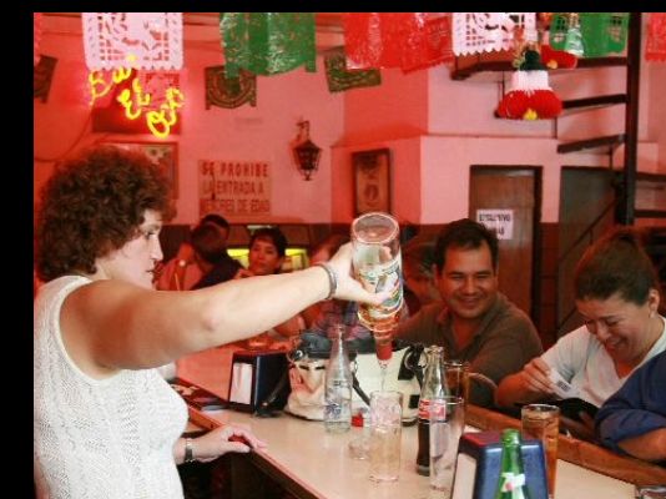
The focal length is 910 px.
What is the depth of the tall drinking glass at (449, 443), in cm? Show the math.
Endpoints: (447, 397), (446, 491)
Real span: about 22.3 cm
Span in pixels = sqrt((447 - 446)^2 + (491 - 397)^2) = 94 px
Depth = focal length * real span / span in pixels = 910 * 22.3 / 94 = 215.9 cm
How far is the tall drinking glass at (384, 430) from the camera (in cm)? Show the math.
Endpoints: (386, 390), (386, 482)
Real span: about 22.8 cm
Span in pixels = 482 - 390 = 92 px
Depth = focal length * real span / span in pixels = 910 * 22.8 / 92 = 225.5 cm
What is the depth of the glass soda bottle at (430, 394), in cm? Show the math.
Endpoints: (438, 345), (425, 473)
Real span: about 33.1 cm
Span in pixels = sqrt((438 - 425)^2 + (473 - 345)^2) = 129 px
Depth = focal length * real span / span in pixels = 910 * 33.1 / 129 = 233.5 cm
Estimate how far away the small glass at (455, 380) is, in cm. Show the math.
Endpoints: (455, 360), (458, 397)
Real span: about 10.8 cm
Span in pixels = sqrt((458 - 455)^2 + (397 - 360)^2) = 37 px
Depth = focal length * real span / span in pixels = 910 * 10.8 / 37 = 265.6 cm
